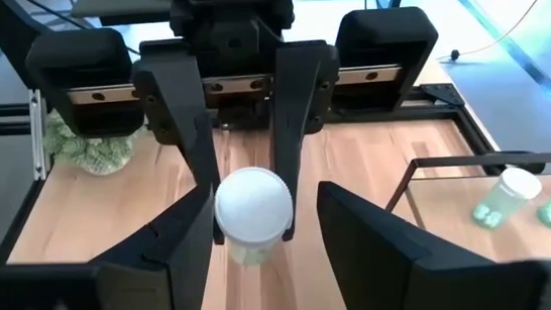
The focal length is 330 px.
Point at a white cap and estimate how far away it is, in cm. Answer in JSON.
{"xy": [254, 210], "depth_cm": 10.7}
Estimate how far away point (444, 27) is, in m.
2.391
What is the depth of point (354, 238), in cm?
7.9
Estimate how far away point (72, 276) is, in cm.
3.5
